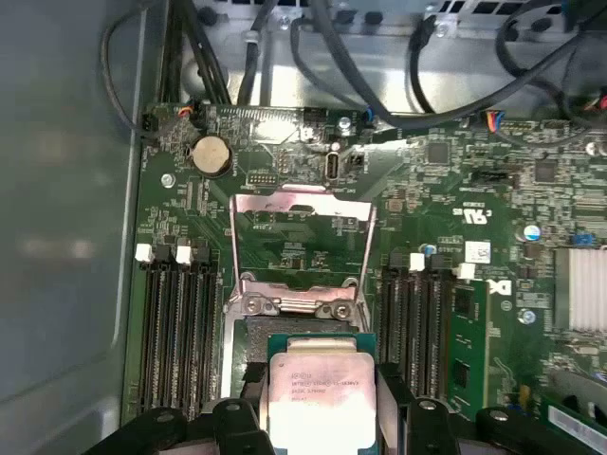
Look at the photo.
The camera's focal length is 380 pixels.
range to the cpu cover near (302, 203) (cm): 20
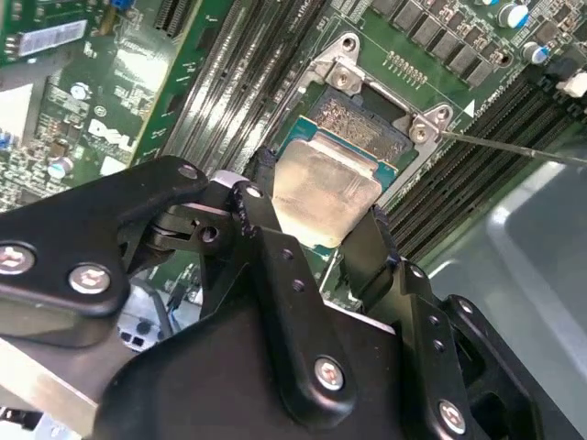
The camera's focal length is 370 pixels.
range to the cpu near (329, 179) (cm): 14
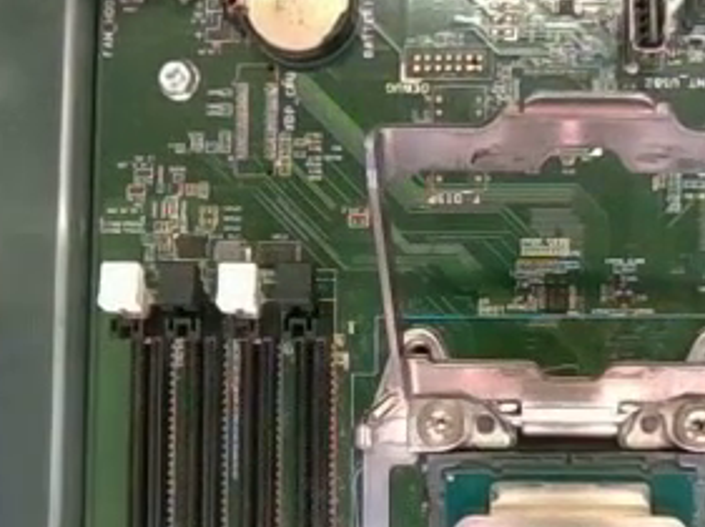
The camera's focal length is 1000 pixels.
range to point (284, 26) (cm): 19
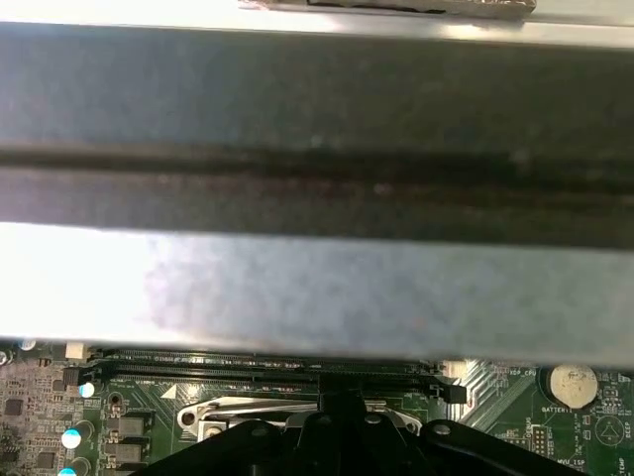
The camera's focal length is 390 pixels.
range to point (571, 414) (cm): 17
